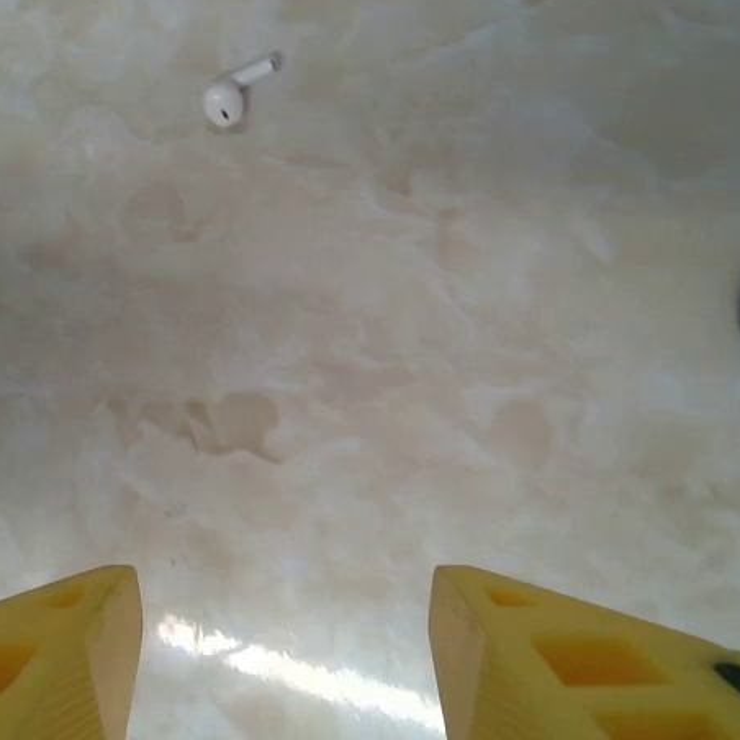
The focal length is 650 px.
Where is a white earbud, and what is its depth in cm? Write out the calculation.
Location: (225, 97)
Edge pixels: (211, 121), (256, 61)
Size in the image = √((256 - 211)² + (121 - 61)²) = 75 px
Actual size ≈ 2.9 cm
Distance from the camera = focal length × actual size / size in the image = 650 × 2.9 / 75 = 25.1 cm
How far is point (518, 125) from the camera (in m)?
0.220
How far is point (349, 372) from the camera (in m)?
0.239
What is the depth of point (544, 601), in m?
0.077
